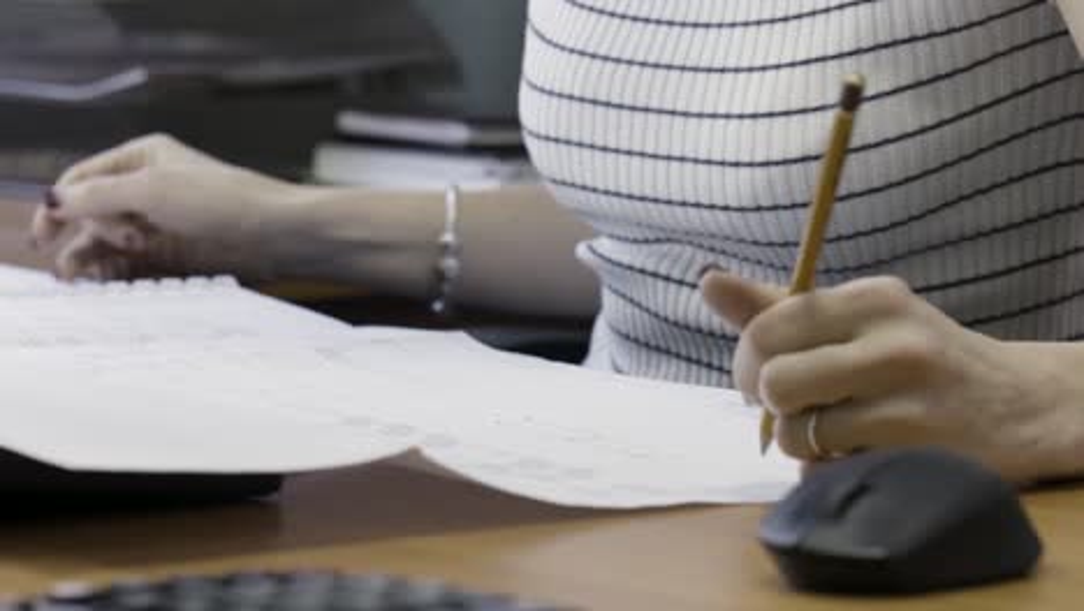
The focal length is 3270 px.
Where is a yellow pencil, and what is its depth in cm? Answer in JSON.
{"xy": [821, 209], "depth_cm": 121.8}
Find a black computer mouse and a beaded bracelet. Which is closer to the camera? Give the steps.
Black computer mouse: pixel (899, 526), depth ~ 114.9 cm
Beaded bracelet: pixel (448, 255), depth ~ 181.9 cm
Comparison: 114.9 < 181.9
Closer to the camera: black computer mouse
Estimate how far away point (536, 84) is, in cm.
167.2
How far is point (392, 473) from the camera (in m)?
1.30
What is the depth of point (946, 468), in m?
1.17
